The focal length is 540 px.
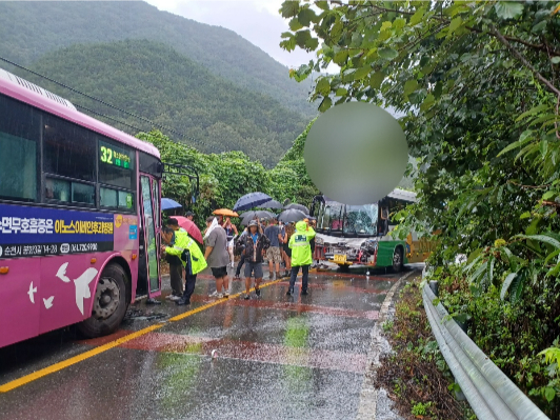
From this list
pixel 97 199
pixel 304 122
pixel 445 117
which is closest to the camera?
pixel 445 117

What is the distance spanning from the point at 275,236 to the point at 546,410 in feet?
36.6

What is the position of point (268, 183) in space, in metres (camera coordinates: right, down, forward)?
(-0.50, -1.19, 24.26)

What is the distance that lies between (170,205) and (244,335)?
759cm

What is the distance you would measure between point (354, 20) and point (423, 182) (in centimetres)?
150

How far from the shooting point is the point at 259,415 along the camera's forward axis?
14.1 ft

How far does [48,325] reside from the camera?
5.72m

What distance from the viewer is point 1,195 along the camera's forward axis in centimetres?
502

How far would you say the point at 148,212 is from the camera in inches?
339

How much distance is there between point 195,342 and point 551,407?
446cm

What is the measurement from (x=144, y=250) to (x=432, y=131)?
18.9ft

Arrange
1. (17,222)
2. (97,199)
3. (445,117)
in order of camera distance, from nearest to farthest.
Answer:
(445,117) → (17,222) → (97,199)

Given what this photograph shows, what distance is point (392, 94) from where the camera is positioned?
136 inches

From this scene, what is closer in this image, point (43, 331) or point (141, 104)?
point (43, 331)

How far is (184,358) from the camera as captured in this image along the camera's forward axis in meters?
5.97

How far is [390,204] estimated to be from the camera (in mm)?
16131

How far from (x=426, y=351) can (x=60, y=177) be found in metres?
4.29

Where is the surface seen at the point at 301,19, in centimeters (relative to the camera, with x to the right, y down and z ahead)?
(10, -85, 240)

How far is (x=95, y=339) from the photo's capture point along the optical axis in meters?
6.81

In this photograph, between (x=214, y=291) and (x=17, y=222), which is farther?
(x=214, y=291)

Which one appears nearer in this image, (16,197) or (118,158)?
(16,197)

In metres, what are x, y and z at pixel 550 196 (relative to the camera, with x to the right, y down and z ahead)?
(1.25, -0.06, 2.49)

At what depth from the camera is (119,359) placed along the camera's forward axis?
231 inches
